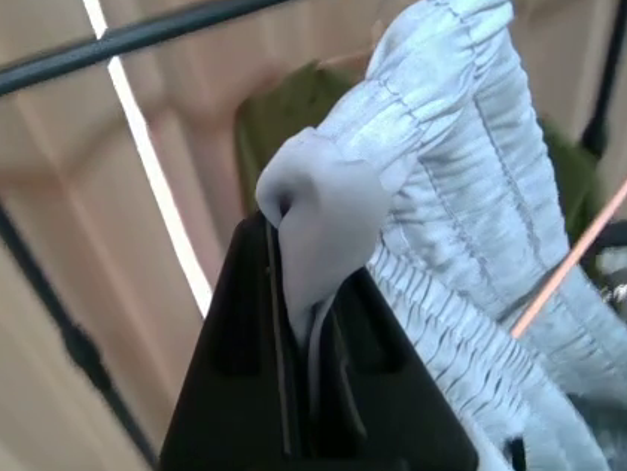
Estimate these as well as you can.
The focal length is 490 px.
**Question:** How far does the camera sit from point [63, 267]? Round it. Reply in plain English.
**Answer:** Point [63, 267] appears at a camera distance of 65 cm.

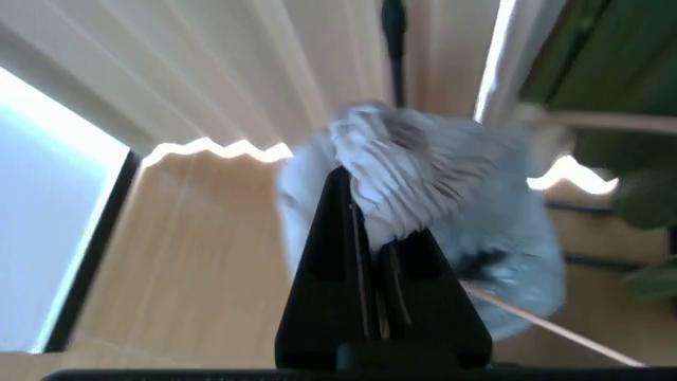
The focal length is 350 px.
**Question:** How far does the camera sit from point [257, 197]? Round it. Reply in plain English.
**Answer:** Point [257, 197] appears at a camera distance of 137 cm.

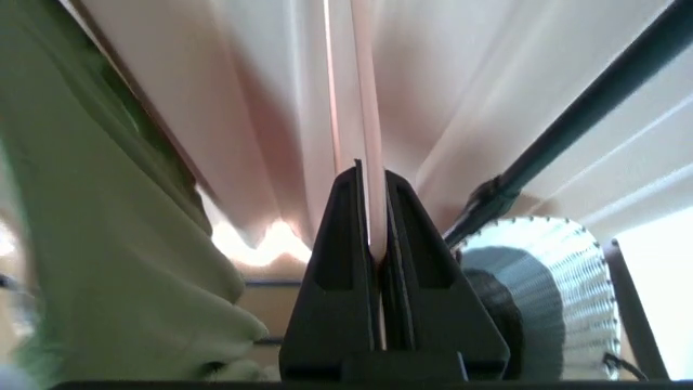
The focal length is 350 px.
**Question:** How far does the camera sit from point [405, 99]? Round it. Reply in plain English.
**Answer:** Point [405, 99] appears at a camera distance of 56 cm.

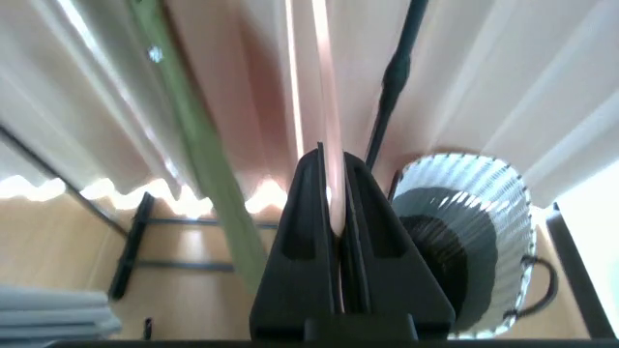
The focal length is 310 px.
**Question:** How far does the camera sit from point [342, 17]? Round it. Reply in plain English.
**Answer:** Point [342, 17] appears at a camera distance of 61 cm.

